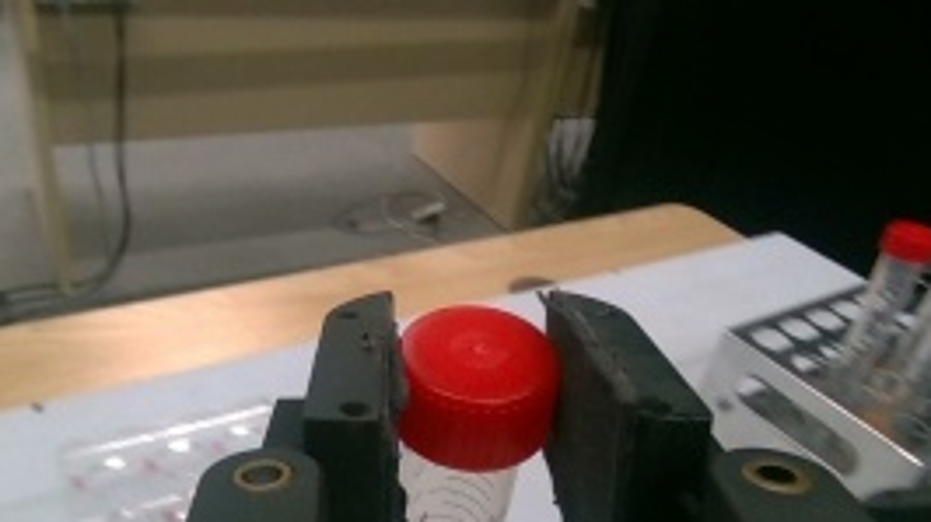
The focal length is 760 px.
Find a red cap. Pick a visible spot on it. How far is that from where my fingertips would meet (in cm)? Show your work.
Where the fingertips would meet: pixel (458, 359), depth ≈ 11.2 cm
Red cap: pixel (477, 355), depth ≈ 10.1 cm
Ahead = object depth - fingertip depth = 10.1 - 11.2 = -1.1 cm
Right of the fingertips ≈ 0.2 cm
Down from the fingertips ≈ -0.1 cm
Straight-line distance = √(ahead² + right² + down²) = √((-1.1)² + 0.2² + (-0.1)²) = 1.1 cm
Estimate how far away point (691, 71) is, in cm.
139.4
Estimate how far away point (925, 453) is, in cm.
31.6
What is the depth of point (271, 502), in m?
0.067
